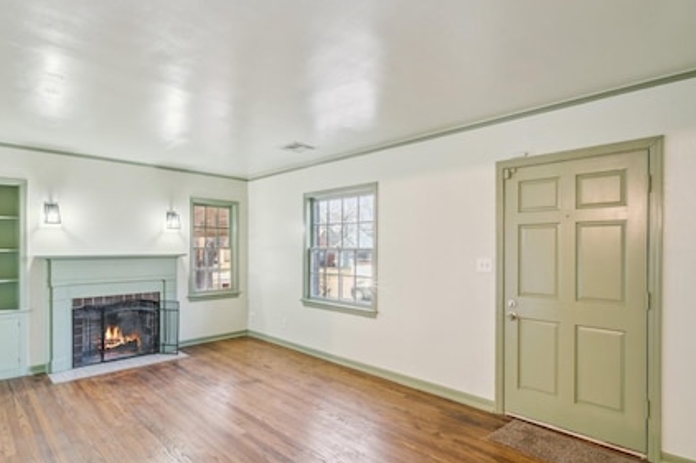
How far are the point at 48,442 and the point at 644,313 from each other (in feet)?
14.1

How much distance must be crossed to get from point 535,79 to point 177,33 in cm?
225

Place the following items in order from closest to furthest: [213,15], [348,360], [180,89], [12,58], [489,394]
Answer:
[213,15], [12,58], [180,89], [489,394], [348,360]

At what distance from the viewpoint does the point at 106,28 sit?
7.39ft

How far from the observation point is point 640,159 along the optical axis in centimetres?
299

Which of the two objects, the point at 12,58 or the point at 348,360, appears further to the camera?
the point at 348,360

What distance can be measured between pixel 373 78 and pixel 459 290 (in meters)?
2.07

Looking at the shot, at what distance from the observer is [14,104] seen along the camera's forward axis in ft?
11.1

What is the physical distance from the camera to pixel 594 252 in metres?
3.16

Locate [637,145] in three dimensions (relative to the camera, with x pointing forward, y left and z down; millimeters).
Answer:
(2999, -1963, -572)

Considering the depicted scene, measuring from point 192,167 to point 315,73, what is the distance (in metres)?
3.56

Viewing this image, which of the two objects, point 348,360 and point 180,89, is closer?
point 180,89

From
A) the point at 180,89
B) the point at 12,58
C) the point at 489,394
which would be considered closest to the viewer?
the point at 12,58

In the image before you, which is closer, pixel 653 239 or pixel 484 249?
pixel 653 239

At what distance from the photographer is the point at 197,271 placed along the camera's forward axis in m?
6.13

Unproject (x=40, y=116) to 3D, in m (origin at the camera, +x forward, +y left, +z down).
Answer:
(3.67, 2.65, -0.98)

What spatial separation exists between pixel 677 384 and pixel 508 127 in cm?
222

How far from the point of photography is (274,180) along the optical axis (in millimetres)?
6265

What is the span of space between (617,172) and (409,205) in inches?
72.7

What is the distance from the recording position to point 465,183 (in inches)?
156

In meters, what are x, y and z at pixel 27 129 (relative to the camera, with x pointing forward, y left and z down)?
(4.06, 3.06, -0.96)

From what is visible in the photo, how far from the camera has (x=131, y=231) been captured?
18.0 ft

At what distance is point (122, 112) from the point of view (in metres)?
3.59
